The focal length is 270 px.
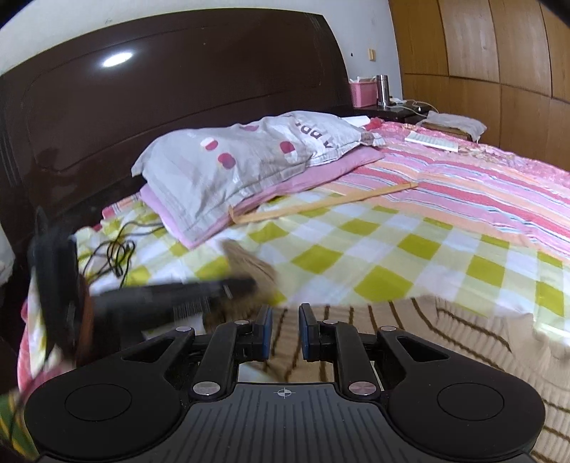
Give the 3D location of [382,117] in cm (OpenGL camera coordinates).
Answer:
(49.8, 66.4, -119.1)

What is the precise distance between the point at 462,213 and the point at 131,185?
2.840 feet

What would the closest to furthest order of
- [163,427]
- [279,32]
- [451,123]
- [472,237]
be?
[163,427] → [472,237] → [279,32] → [451,123]

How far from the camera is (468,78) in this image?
51.37 inches

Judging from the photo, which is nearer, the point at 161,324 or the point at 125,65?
the point at 161,324

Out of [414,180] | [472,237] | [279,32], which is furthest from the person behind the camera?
[279,32]

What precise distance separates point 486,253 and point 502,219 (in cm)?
15.1

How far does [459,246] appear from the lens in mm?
351

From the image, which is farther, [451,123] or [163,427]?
[451,123]

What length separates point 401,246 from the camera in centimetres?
37.1

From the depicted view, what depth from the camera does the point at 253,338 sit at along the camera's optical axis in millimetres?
93

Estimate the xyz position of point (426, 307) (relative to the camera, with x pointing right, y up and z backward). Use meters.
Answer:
(0.154, -0.067, -0.258)

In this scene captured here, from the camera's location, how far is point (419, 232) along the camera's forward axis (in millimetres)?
401

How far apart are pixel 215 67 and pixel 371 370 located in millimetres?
987

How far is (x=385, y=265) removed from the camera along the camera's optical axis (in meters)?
0.339

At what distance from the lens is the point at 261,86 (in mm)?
888

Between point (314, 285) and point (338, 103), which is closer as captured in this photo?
point (314, 285)

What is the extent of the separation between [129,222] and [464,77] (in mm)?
2207

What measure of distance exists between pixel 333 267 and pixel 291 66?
0.988 metres

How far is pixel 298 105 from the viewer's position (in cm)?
102.4

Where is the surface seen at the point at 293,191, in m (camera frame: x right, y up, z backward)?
(0.017, 0.124, -0.599)

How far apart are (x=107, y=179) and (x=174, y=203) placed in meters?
0.377

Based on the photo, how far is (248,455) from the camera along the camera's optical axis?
3.8 centimetres
